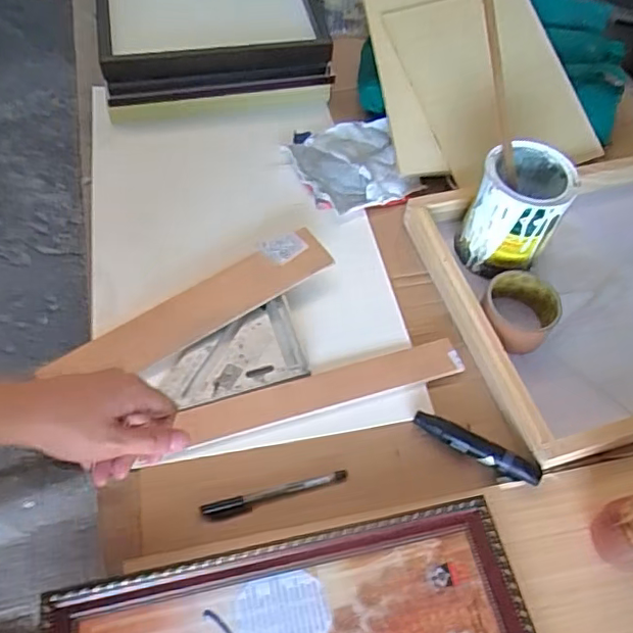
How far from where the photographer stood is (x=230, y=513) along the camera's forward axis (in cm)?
56.4

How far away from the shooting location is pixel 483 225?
0.697 m

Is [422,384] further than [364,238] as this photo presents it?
No

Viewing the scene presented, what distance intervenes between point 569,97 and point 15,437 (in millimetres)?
983

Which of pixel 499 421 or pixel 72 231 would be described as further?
pixel 72 231

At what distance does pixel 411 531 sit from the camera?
549mm

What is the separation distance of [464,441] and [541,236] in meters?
0.257

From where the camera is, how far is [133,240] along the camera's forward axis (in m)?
0.762

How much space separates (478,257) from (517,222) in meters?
0.080

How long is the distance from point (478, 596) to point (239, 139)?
25.99 inches

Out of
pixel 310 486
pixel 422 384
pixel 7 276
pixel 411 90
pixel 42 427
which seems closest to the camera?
pixel 42 427

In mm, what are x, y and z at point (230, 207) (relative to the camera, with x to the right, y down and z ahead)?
(-115, -145, 800)

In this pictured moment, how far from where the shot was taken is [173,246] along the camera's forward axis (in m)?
0.752

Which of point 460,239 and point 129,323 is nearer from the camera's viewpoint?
point 129,323

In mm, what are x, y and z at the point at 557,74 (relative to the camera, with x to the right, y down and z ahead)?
(400, -402, 994)

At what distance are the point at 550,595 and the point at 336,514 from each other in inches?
8.08

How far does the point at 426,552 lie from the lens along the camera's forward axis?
0.545 m

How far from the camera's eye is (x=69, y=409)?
429mm

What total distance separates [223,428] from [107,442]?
177 millimetres

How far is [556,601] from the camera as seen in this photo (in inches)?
21.24

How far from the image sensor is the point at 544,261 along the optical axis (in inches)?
30.00

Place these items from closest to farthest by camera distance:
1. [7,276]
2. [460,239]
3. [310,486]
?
[310,486] < [460,239] < [7,276]

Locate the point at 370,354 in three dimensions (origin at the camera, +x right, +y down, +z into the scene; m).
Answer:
(0.060, 0.043, 0.668)
